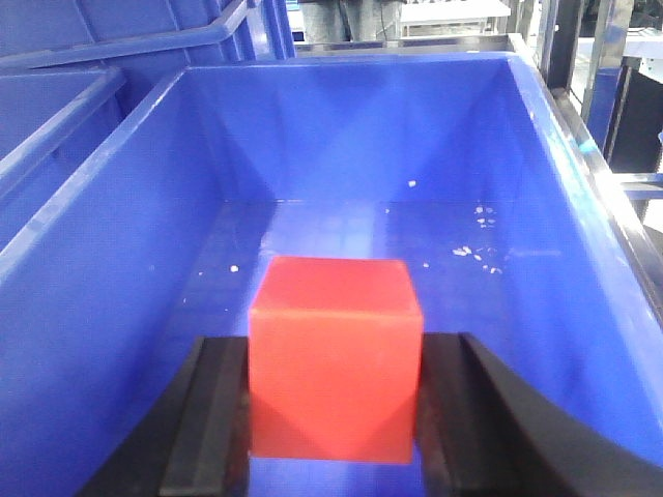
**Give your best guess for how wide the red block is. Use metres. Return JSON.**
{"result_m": 0.035}

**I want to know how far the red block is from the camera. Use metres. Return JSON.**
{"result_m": 0.105}

